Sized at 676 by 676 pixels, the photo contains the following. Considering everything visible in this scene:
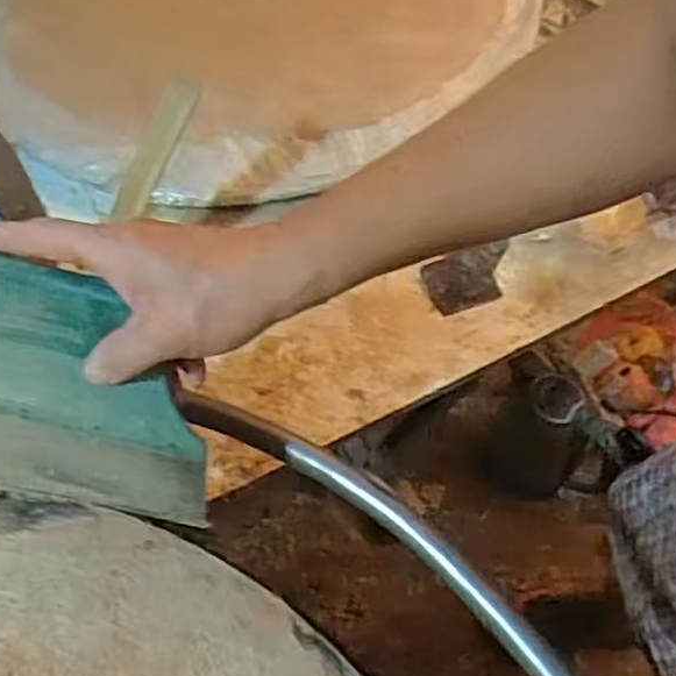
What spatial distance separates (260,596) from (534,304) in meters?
0.436

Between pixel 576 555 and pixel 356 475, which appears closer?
pixel 356 475

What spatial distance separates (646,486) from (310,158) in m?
0.469

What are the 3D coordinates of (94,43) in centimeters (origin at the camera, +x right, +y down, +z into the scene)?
(-27.8, -33.5, 88.5)

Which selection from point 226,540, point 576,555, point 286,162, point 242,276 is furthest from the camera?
point 576,555

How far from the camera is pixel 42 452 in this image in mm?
403

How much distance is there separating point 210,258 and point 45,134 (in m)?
0.581

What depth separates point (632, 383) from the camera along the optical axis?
4.484 feet

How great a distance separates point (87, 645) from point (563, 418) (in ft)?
3.045

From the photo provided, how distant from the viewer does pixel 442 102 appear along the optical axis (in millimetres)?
861

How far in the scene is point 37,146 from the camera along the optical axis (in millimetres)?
820

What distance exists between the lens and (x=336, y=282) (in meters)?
0.372

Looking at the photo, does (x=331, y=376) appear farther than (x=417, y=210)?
Yes

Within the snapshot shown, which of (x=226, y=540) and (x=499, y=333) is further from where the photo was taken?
(x=226, y=540)

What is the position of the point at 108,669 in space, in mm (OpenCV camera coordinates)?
(-114, 164, 377)

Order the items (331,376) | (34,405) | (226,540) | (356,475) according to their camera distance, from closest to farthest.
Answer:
(34,405) < (356,475) < (331,376) < (226,540)

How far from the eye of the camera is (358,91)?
0.862m

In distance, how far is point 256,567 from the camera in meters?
1.039

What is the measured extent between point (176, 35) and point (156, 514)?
672 mm

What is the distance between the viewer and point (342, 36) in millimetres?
901

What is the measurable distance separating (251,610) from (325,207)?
20.7 centimetres

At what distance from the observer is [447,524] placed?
1.348 meters

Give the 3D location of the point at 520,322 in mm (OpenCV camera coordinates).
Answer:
(168, -14, 735)
